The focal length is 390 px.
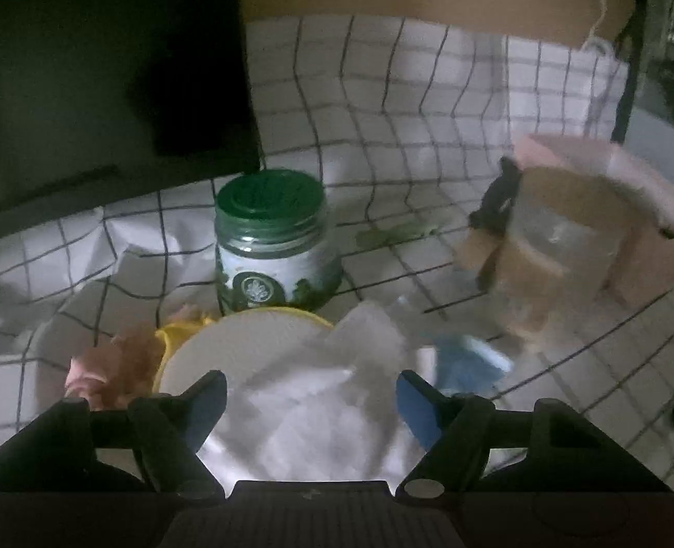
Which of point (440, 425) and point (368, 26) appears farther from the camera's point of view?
point (368, 26)

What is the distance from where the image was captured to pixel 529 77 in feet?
1.328

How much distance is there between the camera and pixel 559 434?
0.248 ft

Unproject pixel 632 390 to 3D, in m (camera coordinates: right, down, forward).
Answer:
(0.205, 0.078, 0.200)

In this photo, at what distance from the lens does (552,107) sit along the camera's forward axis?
16.79 inches

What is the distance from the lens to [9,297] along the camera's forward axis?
243 mm

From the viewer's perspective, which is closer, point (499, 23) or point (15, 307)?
point (15, 307)

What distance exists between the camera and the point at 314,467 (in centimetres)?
14.6

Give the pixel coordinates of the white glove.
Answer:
(309, 408)

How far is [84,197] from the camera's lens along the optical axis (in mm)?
203

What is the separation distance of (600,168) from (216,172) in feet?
1.534

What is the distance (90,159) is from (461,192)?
343mm

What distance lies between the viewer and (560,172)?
0.697ft

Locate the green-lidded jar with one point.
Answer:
(271, 242)

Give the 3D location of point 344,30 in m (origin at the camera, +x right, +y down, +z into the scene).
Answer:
(0.010, -0.214, 0.294)

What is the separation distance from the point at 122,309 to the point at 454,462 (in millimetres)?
243

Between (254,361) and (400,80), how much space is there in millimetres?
307

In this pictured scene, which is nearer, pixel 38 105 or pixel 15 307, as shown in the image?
pixel 38 105

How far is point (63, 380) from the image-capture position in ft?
0.559
